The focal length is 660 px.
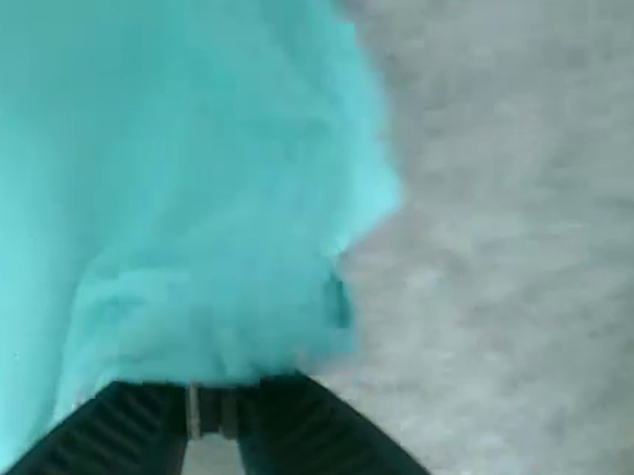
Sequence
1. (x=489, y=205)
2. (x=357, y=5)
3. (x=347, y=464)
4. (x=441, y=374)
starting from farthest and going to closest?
1. (x=441, y=374)
2. (x=489, y=205)
3. (x=357, y=5)
4. (x=347, y=464)

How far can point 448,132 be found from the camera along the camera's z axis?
0.520 feet

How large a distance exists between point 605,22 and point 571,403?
10.6 cm

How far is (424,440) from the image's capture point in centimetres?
19.9

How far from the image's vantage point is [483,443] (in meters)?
0.201

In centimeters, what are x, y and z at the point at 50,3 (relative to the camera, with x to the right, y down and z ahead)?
(-4.9, -4.3, 11.8)

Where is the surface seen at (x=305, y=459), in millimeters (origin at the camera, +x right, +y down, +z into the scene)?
(-2, 33, 98)

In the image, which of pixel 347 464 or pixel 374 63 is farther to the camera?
pixel 374 63

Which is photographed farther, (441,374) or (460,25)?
(441,374)

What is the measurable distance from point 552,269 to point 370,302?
0.047 metres

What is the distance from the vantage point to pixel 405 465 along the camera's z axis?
9.4cm

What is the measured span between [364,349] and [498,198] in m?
0.053

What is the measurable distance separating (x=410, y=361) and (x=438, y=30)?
8.8 centimetres

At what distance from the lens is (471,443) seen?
0.201 metres

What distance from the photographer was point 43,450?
0.305ft

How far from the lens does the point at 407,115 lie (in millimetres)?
155

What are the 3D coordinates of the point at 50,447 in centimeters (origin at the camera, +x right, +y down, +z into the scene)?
(-3.9, 3.1, 9.4)

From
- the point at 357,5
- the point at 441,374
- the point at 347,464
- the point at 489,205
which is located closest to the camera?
the point at 347,464

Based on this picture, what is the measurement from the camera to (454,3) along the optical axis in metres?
0.145

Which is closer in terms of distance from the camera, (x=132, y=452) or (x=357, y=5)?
(x=132, y=452)

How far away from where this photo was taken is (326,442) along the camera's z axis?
101 millimetres

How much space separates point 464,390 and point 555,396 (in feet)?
0.086
